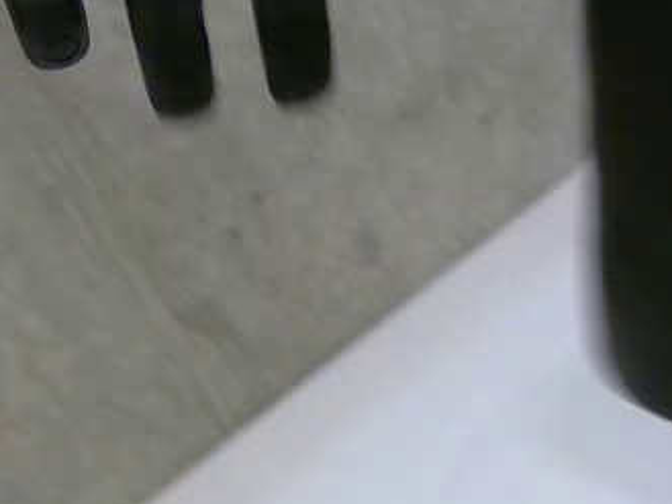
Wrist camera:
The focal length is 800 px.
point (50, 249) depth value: 0.66 metres.
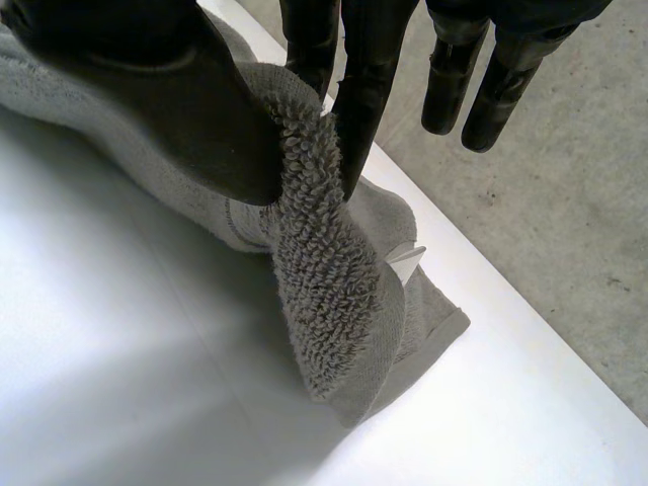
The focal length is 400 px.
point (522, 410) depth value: 0.35 metres.
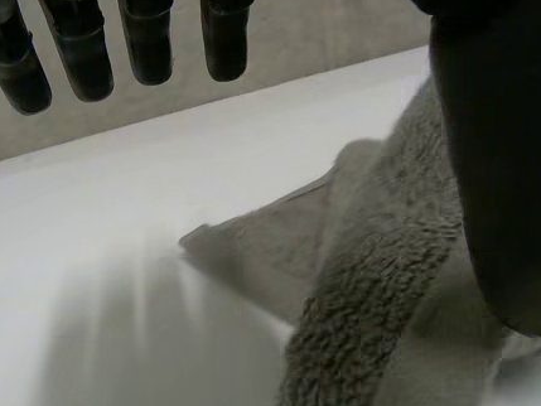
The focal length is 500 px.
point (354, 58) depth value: 0.70 metres.
